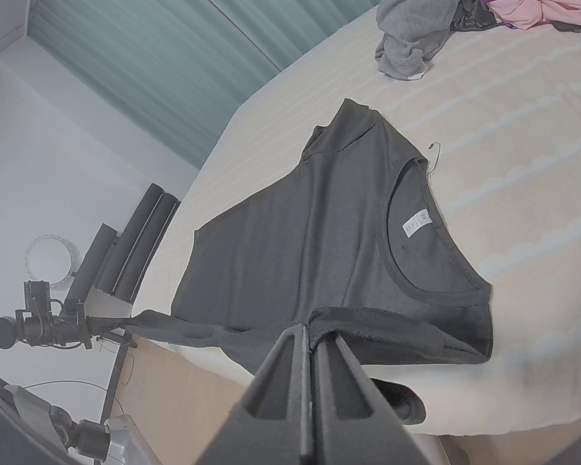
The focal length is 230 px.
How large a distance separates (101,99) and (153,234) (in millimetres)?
1571

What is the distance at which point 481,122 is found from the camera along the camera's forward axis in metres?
0.214

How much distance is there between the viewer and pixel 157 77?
1630 mm

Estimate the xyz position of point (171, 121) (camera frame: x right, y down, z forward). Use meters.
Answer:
(-1.218, -1.087, 2.066)

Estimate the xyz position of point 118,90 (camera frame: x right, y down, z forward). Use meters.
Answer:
(-1.722, -1.333, 1.751)

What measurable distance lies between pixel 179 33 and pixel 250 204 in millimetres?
1760

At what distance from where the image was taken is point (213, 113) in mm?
1938

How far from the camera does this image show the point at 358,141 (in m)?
0.360

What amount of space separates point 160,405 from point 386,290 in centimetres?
166.6

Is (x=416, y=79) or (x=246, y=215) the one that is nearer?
(x=416, y=79)

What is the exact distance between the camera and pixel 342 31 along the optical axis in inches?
34.33

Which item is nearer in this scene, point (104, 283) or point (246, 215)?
point (246, 215)

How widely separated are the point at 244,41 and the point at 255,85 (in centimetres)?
36.3

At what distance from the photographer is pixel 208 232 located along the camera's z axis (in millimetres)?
612

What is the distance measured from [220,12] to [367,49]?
4.338 ft

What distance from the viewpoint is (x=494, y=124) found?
0.199 metres

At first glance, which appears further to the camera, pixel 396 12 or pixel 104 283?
pixel 104 283

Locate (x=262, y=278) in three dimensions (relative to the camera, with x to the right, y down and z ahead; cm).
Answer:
(-4.3, 7.2, 36.2)

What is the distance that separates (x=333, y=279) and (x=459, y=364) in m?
0.157

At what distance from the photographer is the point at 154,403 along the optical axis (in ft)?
4.022

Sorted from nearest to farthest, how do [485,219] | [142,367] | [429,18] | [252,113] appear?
[485,219]
[429,18]
[252,113]
[142,367]

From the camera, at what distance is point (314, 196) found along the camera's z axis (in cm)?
36.2

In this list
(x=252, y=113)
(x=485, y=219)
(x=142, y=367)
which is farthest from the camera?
(x=142, y=367)
